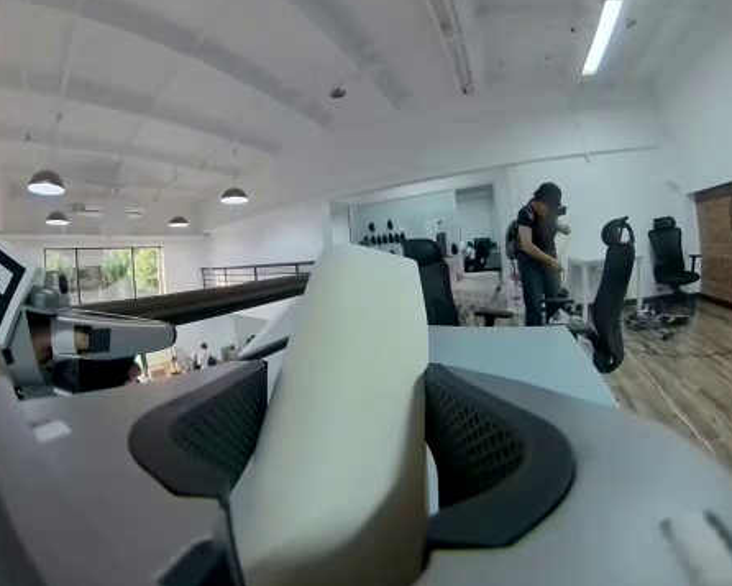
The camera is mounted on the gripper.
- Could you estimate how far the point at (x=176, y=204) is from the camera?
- I'd say 5.35 m.
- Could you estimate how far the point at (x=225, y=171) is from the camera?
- I'd say 4.76 m.
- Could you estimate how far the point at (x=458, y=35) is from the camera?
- I'd say 1.62 m.
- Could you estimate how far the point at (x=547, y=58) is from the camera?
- I'd say 1.89 m.
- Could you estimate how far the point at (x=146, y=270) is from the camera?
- I'd say 5.12 m.
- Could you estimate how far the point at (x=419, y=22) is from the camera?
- I'd say 1.68 m.
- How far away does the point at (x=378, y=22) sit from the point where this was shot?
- Approximately 1.69 m.
